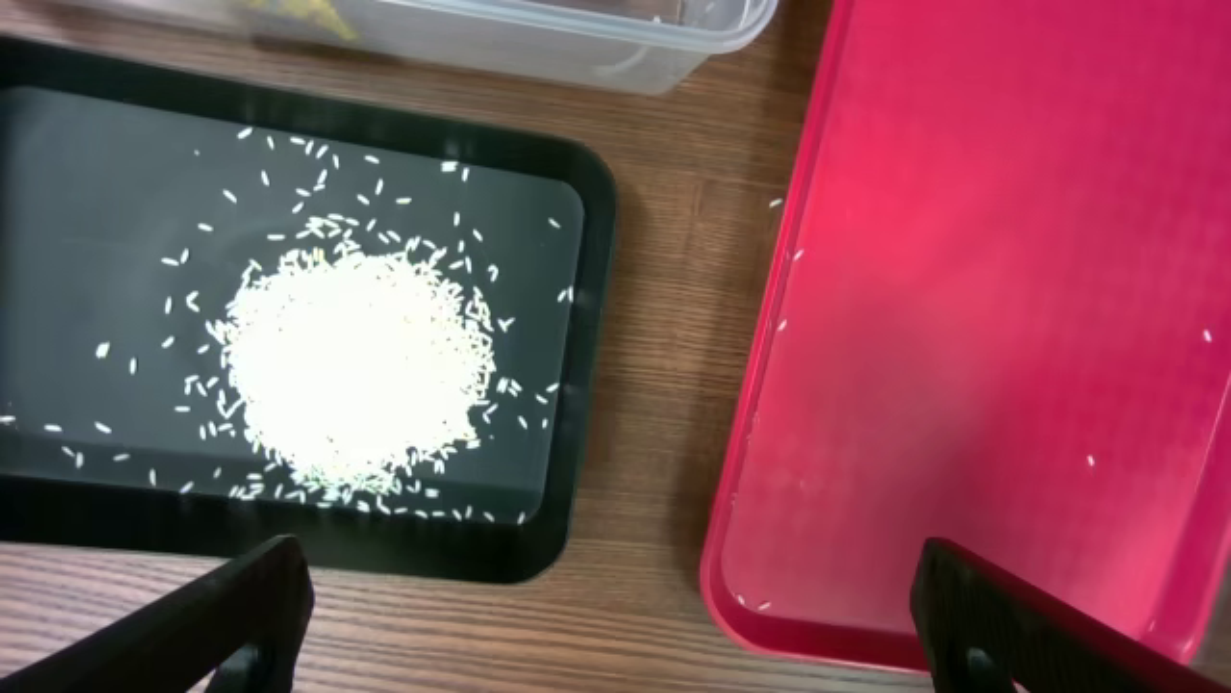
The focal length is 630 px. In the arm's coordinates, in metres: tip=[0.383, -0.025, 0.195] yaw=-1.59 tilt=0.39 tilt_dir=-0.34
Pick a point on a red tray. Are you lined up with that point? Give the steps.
Red tray: pixel (989, 364)
Spot straight below the gripper: (558, 381)
Gap right in the picture ≈ 0.226 m
Gap up in the picture ≈ 0.006 m
Picture right, in the arm's axes = (cos(yaw), sin(yaw)) = (cos(-1.59), sin(-1.59)) = (-0.019, -1.000)
Picture up, in the arm's axes = (-sin(yaw), cos(yaw)) = (1.000, -0.019)
Move = gap right × picture right + gap up × picture up = 0.226 × (-0.019, -1.000) + 0.006 × (1.000, -0.019) = (0.002, -0.226) m
New position = tip + move = (0.383, -0.025) + (0.002, -0.226) = (0.385, -0.251) m
Length of the move = √(0.002² + (-0.226)²) = 0.226 m
Lined up (within 0.02 m)? 0.226 ≥ 0.02, so no
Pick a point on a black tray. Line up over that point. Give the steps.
Black tray: pixel (108, 195)
Spot straight below the gripper: (558, 381)
Gap right in the picture ≈ -0.190 m
Gap up in the picture ≈ 0.081 m
Picture right, in the arm's axes = (cos(yaw), sin(yaw)) = (cos(-1.59), sin(-1.59)) = (-0.019, -1.000)
Picture up, in the arm's axes = (-sin(yaw), cos(yaw)) = (1.000, -0.019)
Move = gap right × picture right + gap up × picture up = -0.190 × (-0.019, -1.000) + 0.081 × (1.000, -0.019) = (0.085, 0.188) m
New position = tip + move = (0.383, -0.025) + (0.085, 0.188) = (0.468, 0.163) m
Length of the move = √(0.085² + 0.188²) = 0.206 m
Lined up before moving (within 0.02 m)? 0.206 ≥ 0.02, so no
